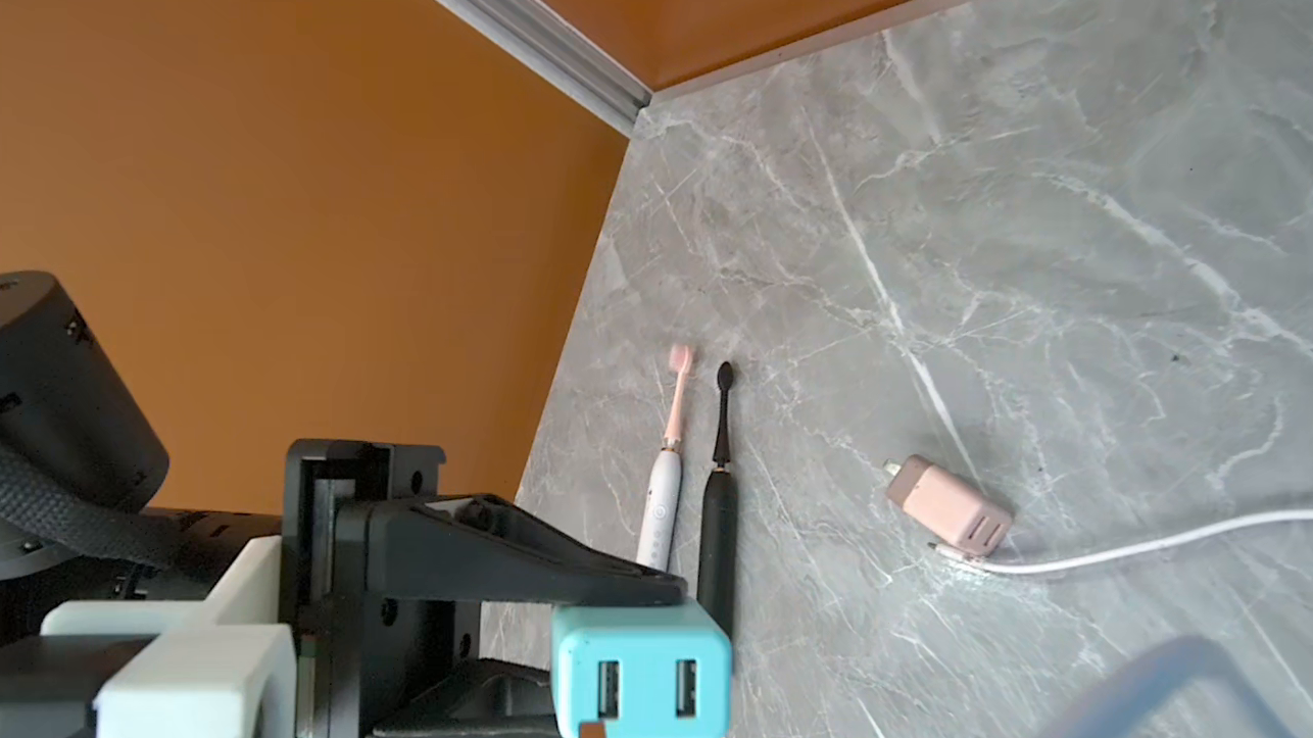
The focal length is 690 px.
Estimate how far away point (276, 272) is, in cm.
62.9
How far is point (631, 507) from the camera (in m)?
0.590
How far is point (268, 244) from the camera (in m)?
0.622
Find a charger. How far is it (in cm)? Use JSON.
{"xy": [640, 687], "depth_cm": 15.6}
